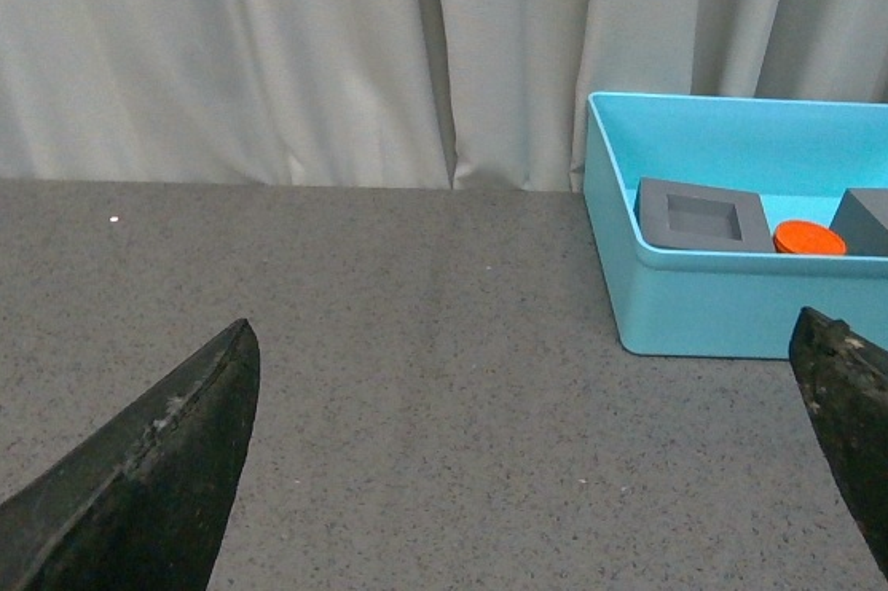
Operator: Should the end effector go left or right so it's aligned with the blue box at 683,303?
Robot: Right
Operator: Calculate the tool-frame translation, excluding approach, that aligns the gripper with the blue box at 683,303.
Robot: 0.140 m to the right; 0.193 m down
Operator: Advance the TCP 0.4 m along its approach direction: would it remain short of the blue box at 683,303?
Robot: No
